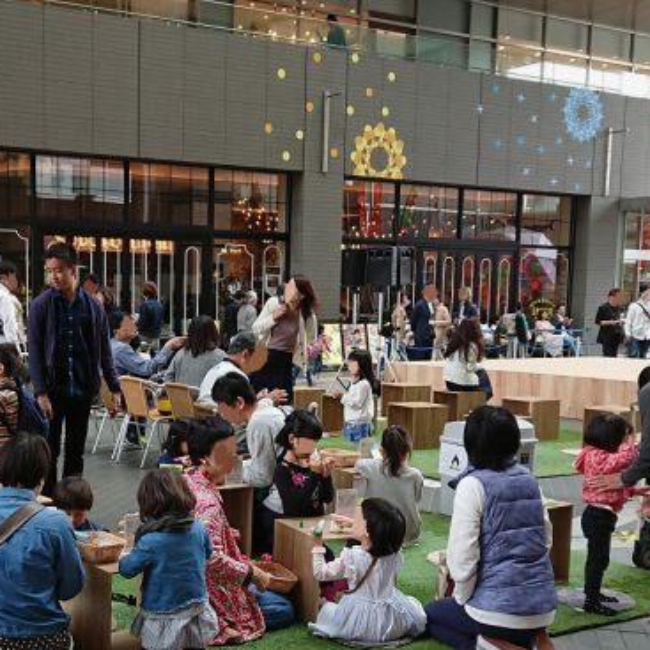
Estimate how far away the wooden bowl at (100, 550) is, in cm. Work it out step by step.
Endpoints: (77, 546), (124, 546)
Physical size ~ 21.6 cm
Size in pixels = 124 - 77 = 47 px
Focal length ~ 1050 px
Distance from the camera = focal length * physical size / size in pixels = 1050 * 21.6 / 47 = 482.6 cm
